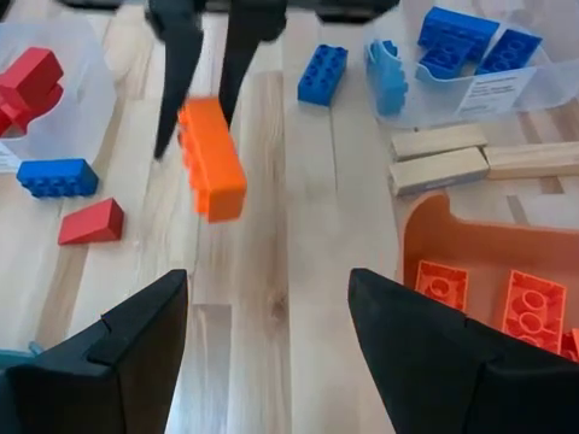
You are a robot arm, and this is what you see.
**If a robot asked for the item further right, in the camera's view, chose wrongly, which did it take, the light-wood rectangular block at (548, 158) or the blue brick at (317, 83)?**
the blue brick

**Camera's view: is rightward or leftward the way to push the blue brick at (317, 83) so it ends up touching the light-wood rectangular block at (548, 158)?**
rightward

